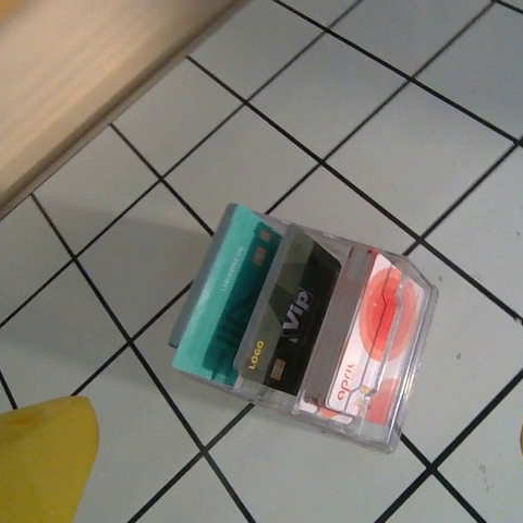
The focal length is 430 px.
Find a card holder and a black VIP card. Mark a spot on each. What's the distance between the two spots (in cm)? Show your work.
Card holder: pixel (327, 349), depth ≈ 22.4 cm
Black VIP card: pixel (274, 356), depth ≈ 23.6 cm
Difference across the image ≈ 2.9 cm
Depth difference = 23.6 - 22.4 = 1.2 cm
Straight-line distance = √(difference across the image² + depth difference²) = √(2.9² + 1.2²) = 3.1 cm
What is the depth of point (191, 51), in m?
0.421
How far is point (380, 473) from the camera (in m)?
0.247
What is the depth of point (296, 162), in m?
0.340
